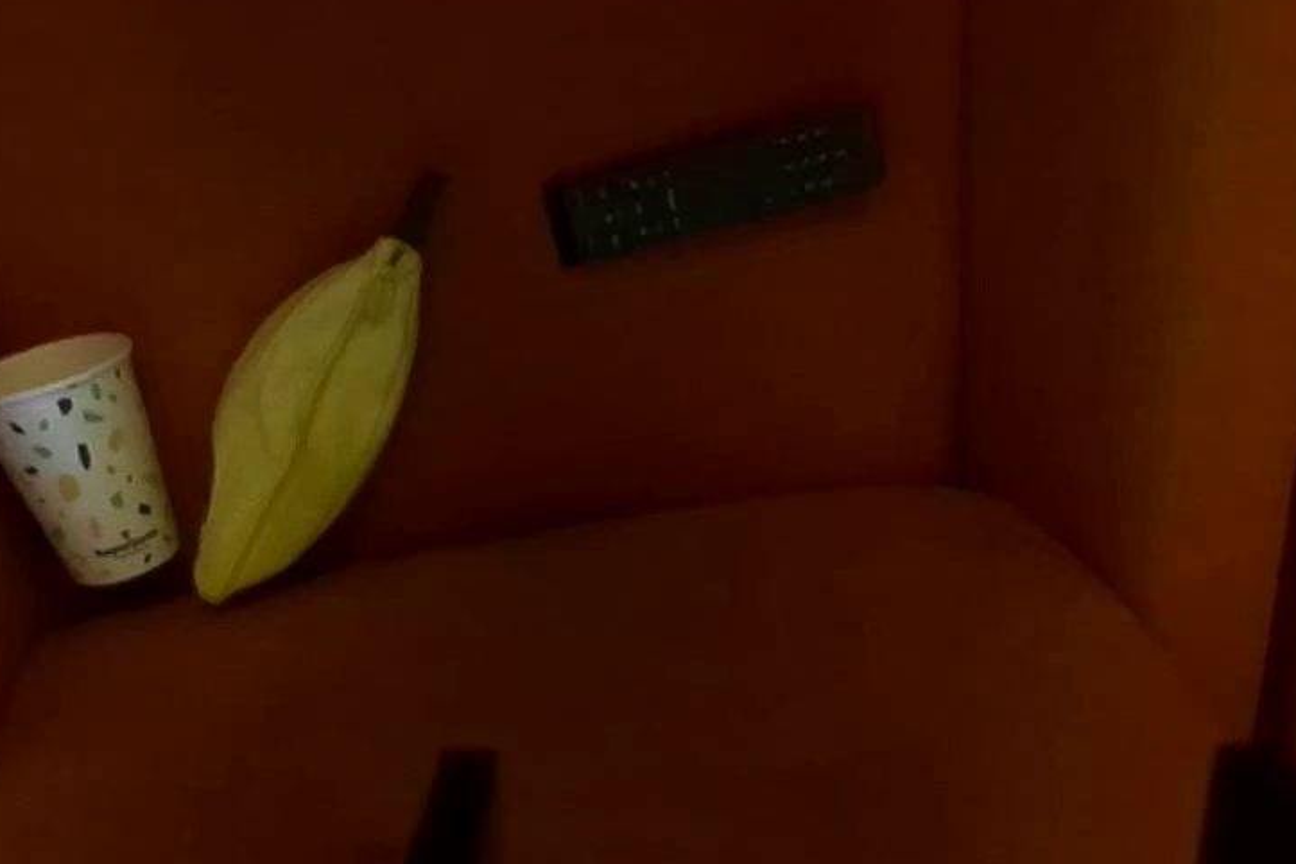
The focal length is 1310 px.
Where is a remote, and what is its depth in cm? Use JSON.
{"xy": [716, 185], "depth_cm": 71.0}
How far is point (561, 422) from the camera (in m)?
0.76
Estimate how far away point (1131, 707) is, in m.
0.57
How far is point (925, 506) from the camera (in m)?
0.77
